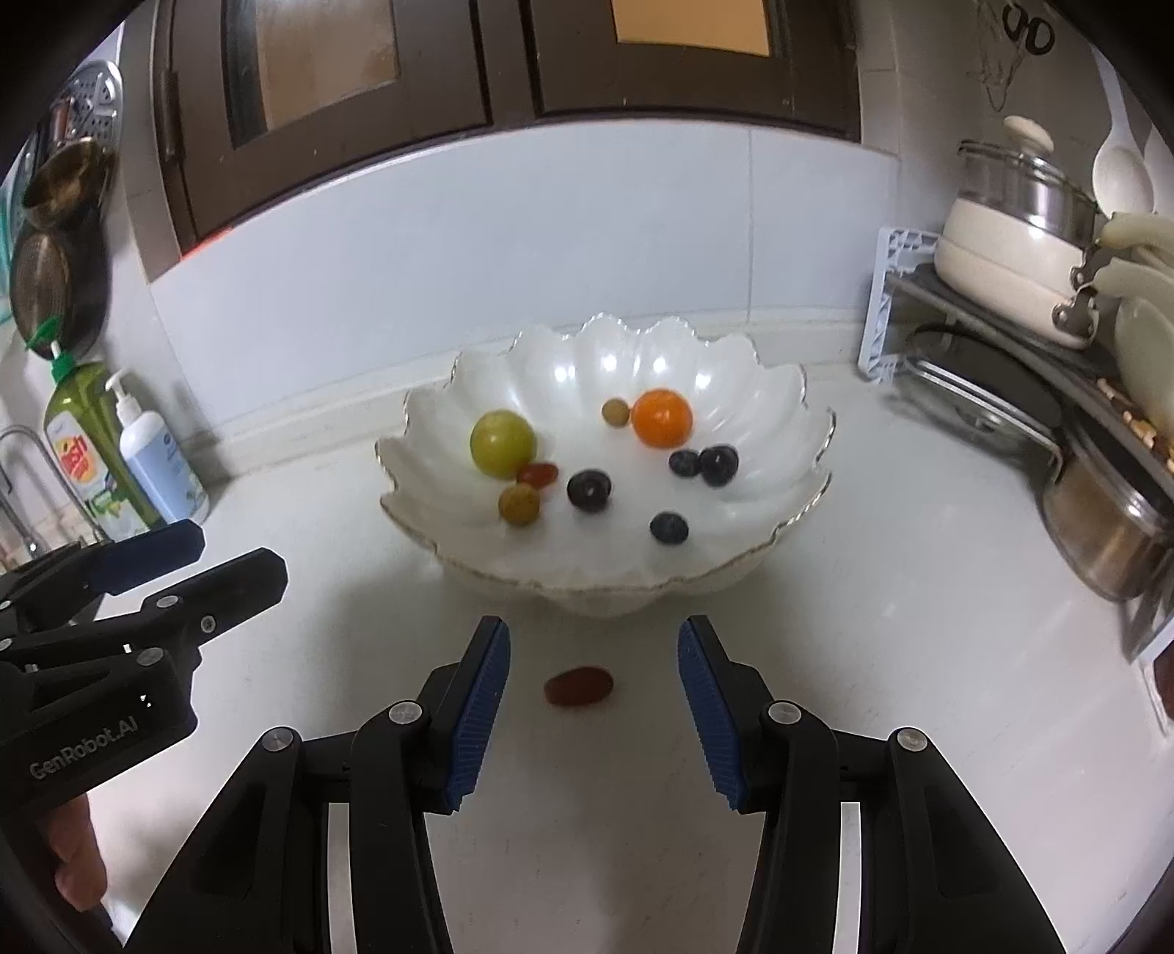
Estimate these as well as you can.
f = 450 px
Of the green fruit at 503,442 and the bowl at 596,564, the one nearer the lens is the bowl.
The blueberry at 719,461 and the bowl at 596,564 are 101 millimetres apart.
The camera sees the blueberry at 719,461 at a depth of 277 millimetres.
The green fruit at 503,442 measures 45 millimetres across.
